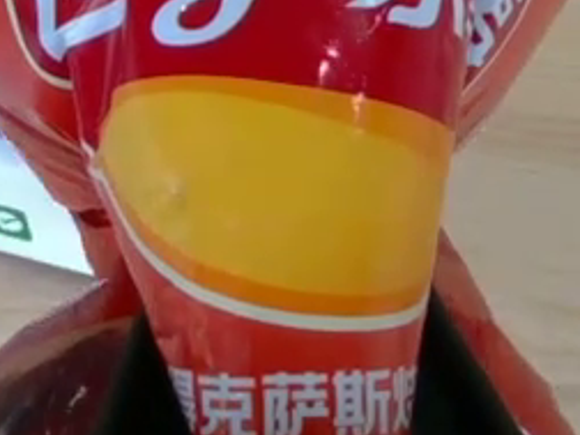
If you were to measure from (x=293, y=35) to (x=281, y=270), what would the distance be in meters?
0.019

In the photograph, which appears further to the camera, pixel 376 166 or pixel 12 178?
pixel 12 178

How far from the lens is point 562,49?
40.7 cm

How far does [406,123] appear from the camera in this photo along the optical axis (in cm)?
6.5

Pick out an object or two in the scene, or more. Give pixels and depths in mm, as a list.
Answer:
- chip bag [275, 212]: 63 mm

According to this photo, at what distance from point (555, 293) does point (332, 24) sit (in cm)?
27.5

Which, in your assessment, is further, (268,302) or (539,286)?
(539,286)

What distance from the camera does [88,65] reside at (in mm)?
68

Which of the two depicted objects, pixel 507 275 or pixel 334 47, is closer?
pixel 334 47

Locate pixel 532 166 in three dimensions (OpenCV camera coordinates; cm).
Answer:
(10.9, -2.3, 35.4)

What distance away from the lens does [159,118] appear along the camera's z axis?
0.063 m

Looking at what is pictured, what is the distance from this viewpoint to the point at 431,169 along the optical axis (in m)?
0.068

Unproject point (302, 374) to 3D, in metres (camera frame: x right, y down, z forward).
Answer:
(0.001, 0.014, 0.066)

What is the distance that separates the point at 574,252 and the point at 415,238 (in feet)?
0.917

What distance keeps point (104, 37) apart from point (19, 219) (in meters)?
0.229

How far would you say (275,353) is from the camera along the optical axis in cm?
6.5

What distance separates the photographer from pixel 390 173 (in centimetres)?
6.4

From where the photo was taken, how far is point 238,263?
6.4 centimetres
